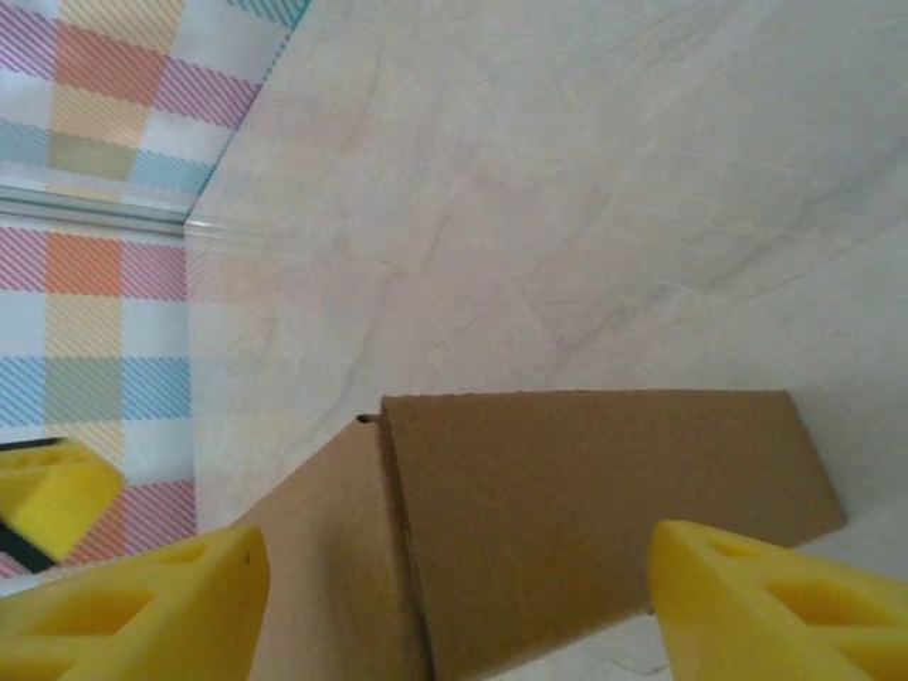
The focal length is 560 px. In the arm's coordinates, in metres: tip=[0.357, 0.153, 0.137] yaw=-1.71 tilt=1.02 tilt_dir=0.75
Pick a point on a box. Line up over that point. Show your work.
Box: pixel (464, 532)
Spot straight below the gripper: (456, 552)
Error right in the image ≈ 0.006 m
Error up in the image ≈ 0.004 m
Image right, in the arm's axes = (cos(yaw), sin(yaw)) = (cos(-1.71), sin(-1.71)) = (-0.139, -0.990)
Image up, in the arm's axes = (-sin(yaw), cos(yaw)) = (0.990, -0.139)
Move = error right × image right + error up × image up = 0.006 × (-0.139, -0.990) + 0.004 × (0.990, -0.139) = (0.003, -0.006) m
Target = tip + move = (0.357, 0.153) + (0.003, -0.006) = (0.360, 0.147) m
Distance to move = √(0.003² + (-0.006)²) = 0.007 m
Lined up to begin with (within 0.02 m)? 0.007 < 0.02, so yes
